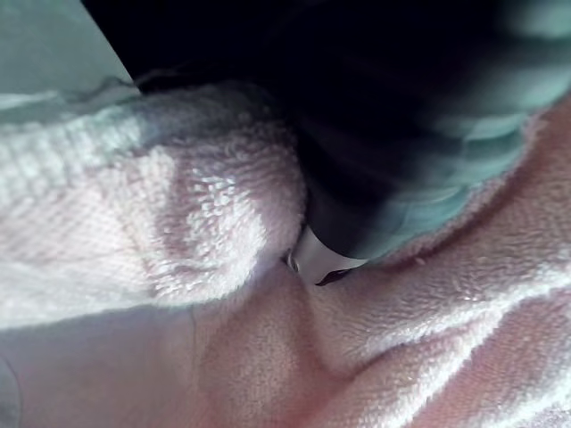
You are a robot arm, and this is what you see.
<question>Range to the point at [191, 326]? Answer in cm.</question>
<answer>10.6</answer>
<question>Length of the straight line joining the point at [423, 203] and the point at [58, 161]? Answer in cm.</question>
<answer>9.4</answer>
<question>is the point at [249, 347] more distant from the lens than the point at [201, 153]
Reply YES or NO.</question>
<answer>YES.</answer>
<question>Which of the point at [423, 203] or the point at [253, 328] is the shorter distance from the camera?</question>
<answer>point at [423, 203]</answer>
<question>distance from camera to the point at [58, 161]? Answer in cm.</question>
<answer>6.8</answer>
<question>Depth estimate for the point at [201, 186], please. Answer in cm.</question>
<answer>7.4</answer>
